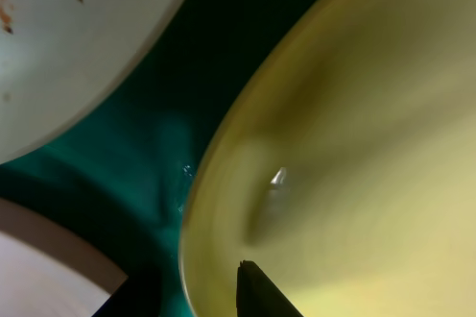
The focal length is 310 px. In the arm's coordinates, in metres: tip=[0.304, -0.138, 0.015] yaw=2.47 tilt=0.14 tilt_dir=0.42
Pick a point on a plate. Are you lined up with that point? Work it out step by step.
Plate: at (12, 58)
Spot straight below the gripper: (195, 275)
Error right in the image ≈ -0.042 m
Error up in the image ≈ 0.062 m
Image right, in the arm's axes = (cos(yaw), sin(yaw)) = (cos(2.47), sin(2.47)) = (-0.783, 0.622)
Image up, in the arm's axes = (-sin(yaw), cos(yaw)) = (-0.622, -0.783)
Move = error right · image right + error up · image up = -0.042 · (-0.783, 0.622) + 0.062 · (-0.622, -0.783) = (-0.006, -0.075) m
New position = tip + move = (0.304, -0.138) + (-0.006, -0.075) = (0.298, -0.213) m
Distance to move = √((-0.006)² + (-0.075)²) = 0.075 m
Lined up (within 0.02 m)? 0.075 ≥ 0.02, so no
